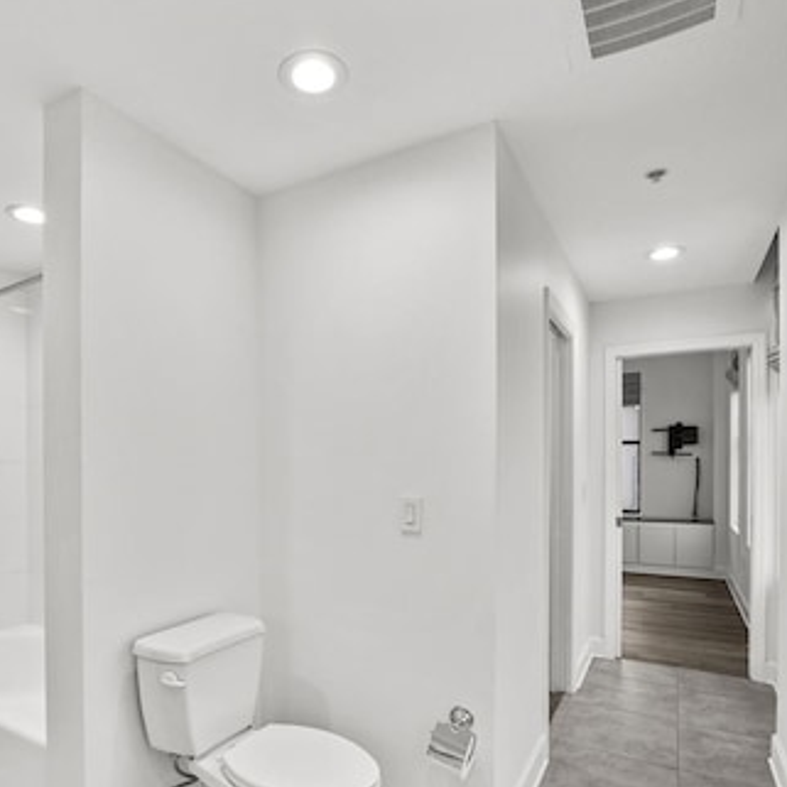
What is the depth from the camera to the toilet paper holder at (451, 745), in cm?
188.7
